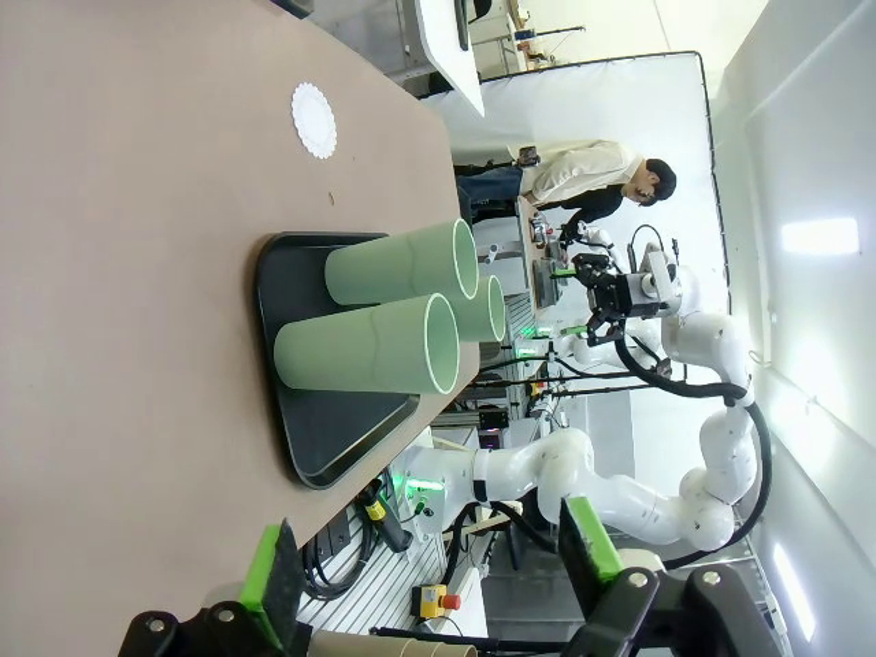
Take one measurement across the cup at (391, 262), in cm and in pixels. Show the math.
True size ≈ 15.9 cm
Endpoints: (327, 266), (476, 258)
Size in pixels = sqrt((476 - 327)^2 + (266 - 258)^2) = 149 px
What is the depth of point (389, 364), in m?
0.39
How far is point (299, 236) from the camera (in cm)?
47.6
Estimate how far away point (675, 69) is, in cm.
325.8
